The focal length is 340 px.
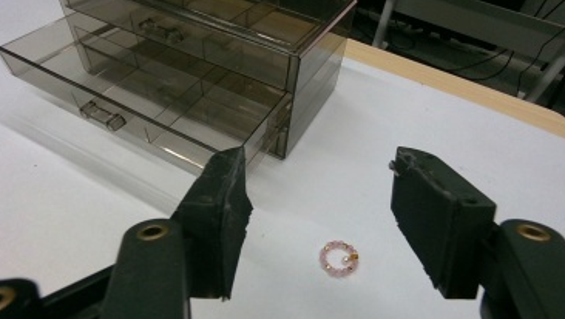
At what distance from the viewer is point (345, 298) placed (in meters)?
0.221

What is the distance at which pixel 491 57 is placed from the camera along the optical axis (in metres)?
1.911

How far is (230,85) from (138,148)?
98 millimetres

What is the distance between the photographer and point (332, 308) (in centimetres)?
21.5

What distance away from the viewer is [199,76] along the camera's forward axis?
27.6 cm

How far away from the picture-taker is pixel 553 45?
4.633ft

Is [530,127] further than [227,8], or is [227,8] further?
[530,127]

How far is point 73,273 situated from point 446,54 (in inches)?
83.06

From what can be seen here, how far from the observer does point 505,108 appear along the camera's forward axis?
1.444ft

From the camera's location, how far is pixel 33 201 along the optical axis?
0.244 metres

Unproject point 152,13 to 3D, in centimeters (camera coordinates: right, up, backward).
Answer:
(-10.0, 11.3, -25.6)

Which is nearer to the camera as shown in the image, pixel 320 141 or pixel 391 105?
pixel 320 141

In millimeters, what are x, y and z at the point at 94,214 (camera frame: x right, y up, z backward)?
(-134, -40, -243)

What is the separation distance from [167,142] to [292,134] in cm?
10.4

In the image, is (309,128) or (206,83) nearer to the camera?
(206,83)

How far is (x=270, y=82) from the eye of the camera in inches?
9.80

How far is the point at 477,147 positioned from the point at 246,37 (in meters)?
0.261

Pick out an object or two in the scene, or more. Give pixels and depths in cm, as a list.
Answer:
- white worktop [34, 214]: 23.7 cm
